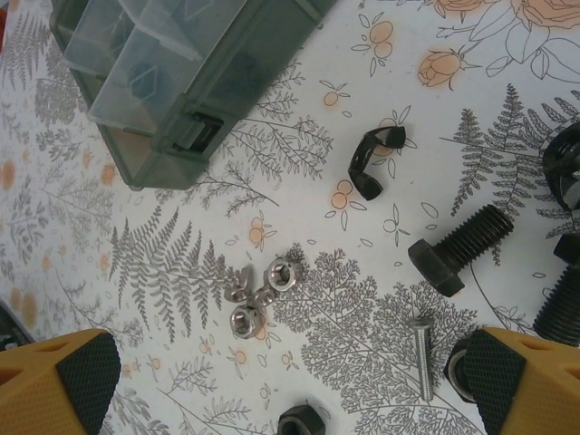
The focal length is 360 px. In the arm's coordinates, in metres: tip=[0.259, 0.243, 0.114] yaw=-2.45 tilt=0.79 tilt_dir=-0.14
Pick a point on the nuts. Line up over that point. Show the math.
Nuts: pixel (280, 272)
Where the gripper would land: (407, 301)
Gap right in the picture ≈ -0.074 m
Gap up in the picture ≈ 0.013 m
Picture right, in the arm's axes = (cos(yaw), sin(yaw)) = (cos(-2.45), sin(-2.45)) = (-0.770, -0.638)
Picture up, in the arm's axes = (-sin(yaw), cos(yaw)) = (0.638, -0.770)
Move = gap right × picture right + gap up × picture up = -0.074 × (-0.770, -0.638) + 0.013 × (0.638, -0.770) = (0.065, 0.037) m
New position = tip + move = (0.259, 0.243) + (0.065, 0.037) = (0.324, 0.280) m
Length of the move = √(0.065² + 0.037²) = 0.075 m
Lined up to begin with (within 0.02 m)? 0.075 ≥ 0.02, so no
